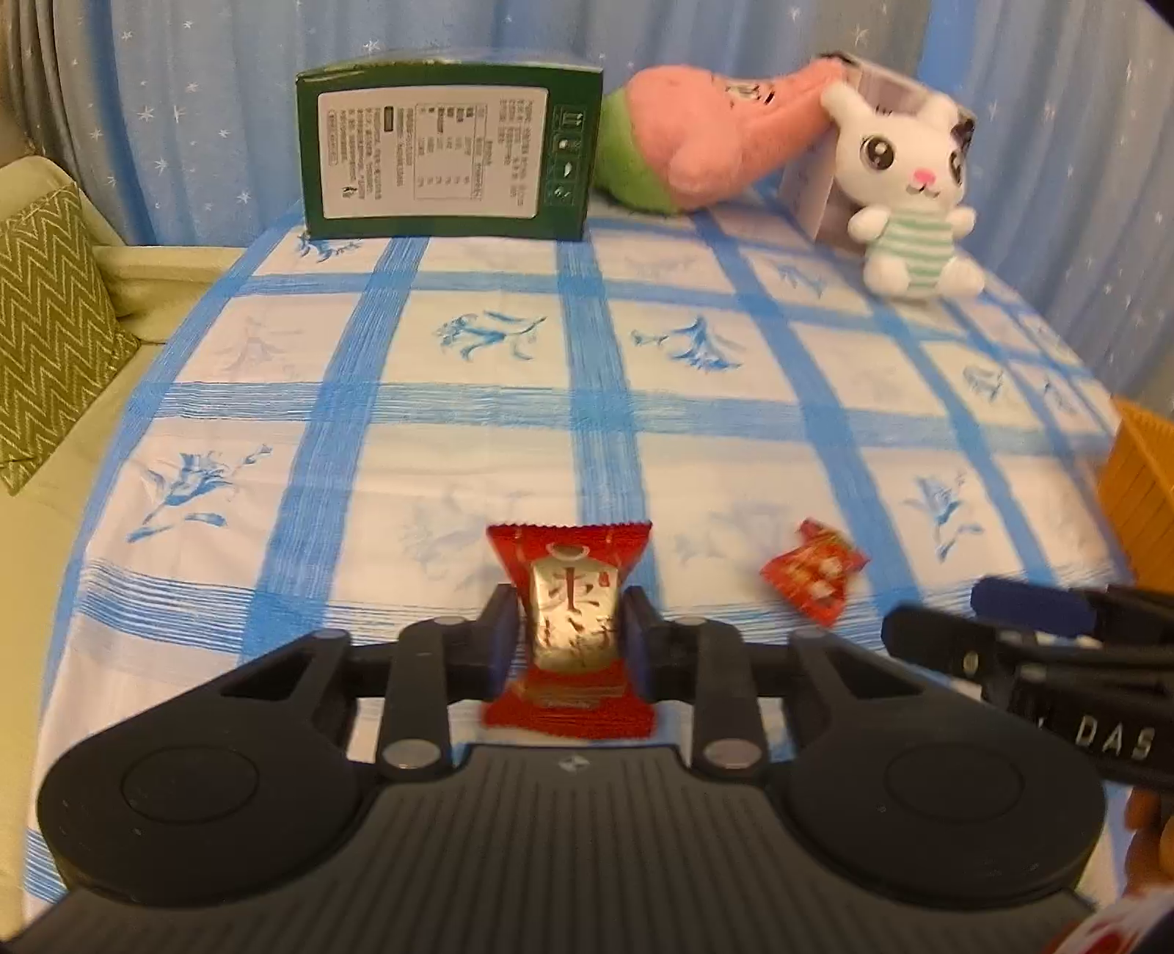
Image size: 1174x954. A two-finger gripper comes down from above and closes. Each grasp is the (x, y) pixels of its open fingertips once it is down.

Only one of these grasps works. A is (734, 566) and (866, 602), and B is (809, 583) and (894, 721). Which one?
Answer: A

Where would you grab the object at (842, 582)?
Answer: [[764, 536], [864, 614]]

